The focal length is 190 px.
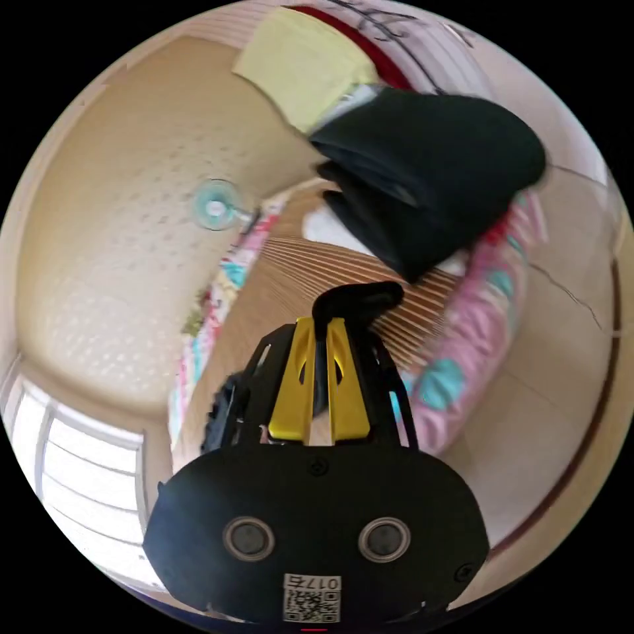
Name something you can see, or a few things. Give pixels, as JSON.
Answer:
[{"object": "mat", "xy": [310, 264]}, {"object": "garment", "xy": [360, 297]}]

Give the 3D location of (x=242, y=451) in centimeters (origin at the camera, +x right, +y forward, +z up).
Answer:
(-2.3, 4.7, -3.9)

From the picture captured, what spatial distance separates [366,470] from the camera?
0.042m

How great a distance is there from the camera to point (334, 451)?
48 mm

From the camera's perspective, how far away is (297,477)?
1.61 inches

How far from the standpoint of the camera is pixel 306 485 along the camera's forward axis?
0.039 meters

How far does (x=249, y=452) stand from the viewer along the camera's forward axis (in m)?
0.047

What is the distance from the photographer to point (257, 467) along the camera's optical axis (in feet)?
0.140

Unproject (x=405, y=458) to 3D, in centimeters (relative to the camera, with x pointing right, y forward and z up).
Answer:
(2.7, 4.4, -4.0)

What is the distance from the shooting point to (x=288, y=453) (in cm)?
4.7

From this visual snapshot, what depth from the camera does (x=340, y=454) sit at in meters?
0.047
